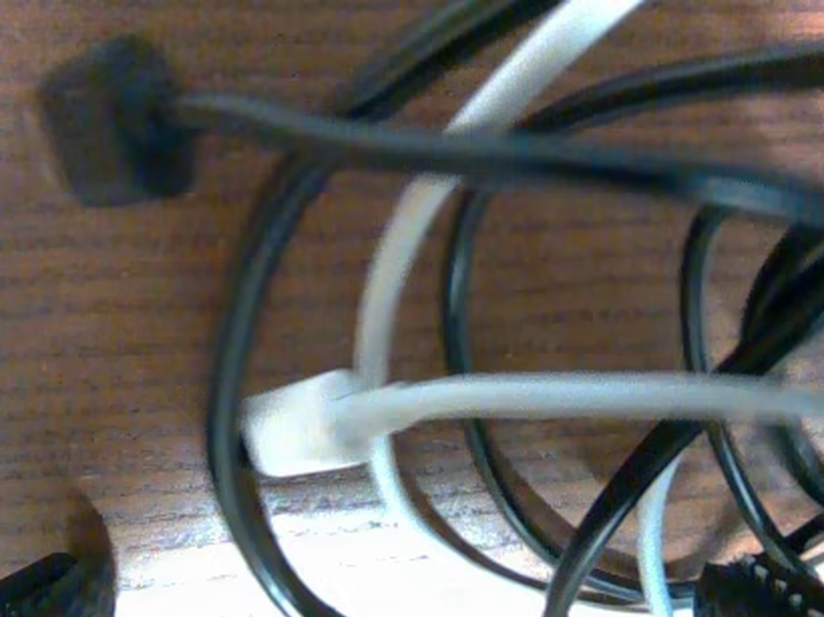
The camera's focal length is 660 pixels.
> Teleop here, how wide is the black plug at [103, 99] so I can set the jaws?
1.6 cm
